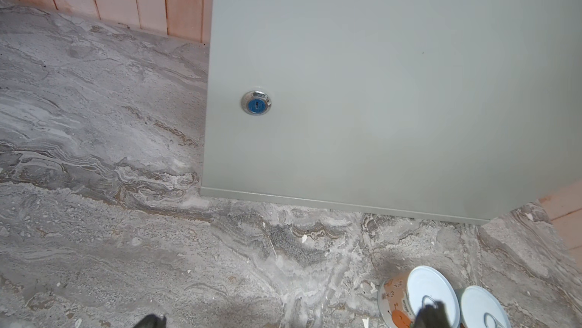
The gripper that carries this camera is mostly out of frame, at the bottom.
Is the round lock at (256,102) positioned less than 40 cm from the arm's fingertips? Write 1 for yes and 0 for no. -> 1
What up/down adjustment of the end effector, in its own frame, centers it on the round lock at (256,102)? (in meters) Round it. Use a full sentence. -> The up/down move of the end effector in its own frame that lines it up with the round lock at (256,102) is 0.04 m up.
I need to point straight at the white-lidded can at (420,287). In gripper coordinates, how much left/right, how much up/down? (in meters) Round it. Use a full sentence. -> To line the gripper up with the white-lidded can at (420,287) in its own frame, it should move 0.17 m right and 0.17 m down.
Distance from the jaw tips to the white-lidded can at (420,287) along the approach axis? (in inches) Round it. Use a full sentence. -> Along where the gripper points, the separation between its tips and the white-lidded can at (420,287) is 7 in.
